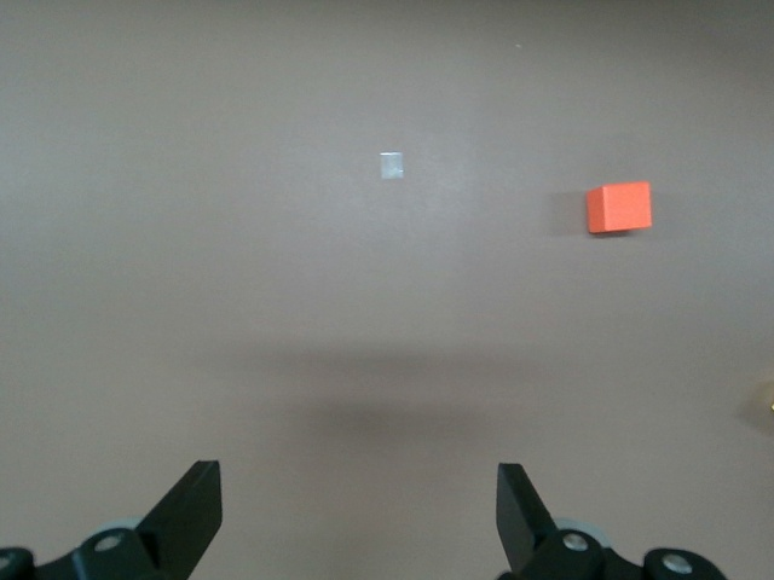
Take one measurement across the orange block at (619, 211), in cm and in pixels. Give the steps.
Physical size ≈ 4.9 cm
Opposite edges: (617, 184), (621, 230)
Size in the image = sqrt((621 - 617)^2 + (230 - 184)^2) = 46 px
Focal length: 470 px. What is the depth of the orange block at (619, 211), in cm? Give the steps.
Distance from the camera = focal length * physical size / size in the image = 470 * 4.9 / 46 = 50.1 cm
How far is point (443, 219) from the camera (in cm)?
55.1
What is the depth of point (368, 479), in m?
0.579
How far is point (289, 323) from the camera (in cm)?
56.6
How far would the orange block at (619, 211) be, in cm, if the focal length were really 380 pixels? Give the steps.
Distance from the camera = focal length * physical size / size in the image = 380 * 4.9 / 46 = 40.5 cm
